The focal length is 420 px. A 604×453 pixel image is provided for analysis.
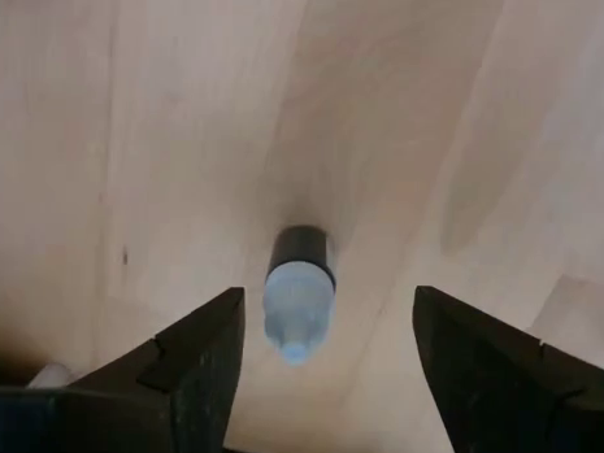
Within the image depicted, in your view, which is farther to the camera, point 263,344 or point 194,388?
point 263,344

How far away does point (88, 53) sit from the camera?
110mm

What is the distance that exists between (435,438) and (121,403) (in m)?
0.059

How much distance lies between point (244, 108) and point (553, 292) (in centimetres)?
10.8

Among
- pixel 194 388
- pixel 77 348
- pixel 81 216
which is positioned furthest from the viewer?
pixel 77 348

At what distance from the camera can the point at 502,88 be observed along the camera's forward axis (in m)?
0.110

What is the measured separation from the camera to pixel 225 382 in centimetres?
8.3

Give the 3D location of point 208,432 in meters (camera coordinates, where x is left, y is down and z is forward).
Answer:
(0.017, 0.036, 0.072)

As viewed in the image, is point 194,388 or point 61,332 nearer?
point 194,388

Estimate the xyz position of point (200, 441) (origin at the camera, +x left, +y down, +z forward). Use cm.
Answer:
(1.7, 3.6, 6.8)

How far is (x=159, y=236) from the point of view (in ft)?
0.427

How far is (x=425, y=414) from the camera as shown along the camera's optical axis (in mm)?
81

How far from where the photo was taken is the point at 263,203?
125 mm

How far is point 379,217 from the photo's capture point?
0.410 feet

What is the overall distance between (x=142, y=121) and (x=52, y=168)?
3.3 centimetres

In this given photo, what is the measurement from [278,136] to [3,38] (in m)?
0.079

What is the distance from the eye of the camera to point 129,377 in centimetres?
5.9

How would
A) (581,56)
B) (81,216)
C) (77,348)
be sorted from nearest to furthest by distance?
(581,56)
(81,216)
(77,348)

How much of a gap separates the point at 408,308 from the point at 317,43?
69 mm

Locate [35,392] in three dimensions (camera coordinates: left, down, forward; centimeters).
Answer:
(2.3, 1.4, 3.4)

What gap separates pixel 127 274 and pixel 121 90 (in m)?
0.059

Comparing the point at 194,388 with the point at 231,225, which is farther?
the point at 231,225

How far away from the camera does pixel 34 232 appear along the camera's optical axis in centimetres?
13.1
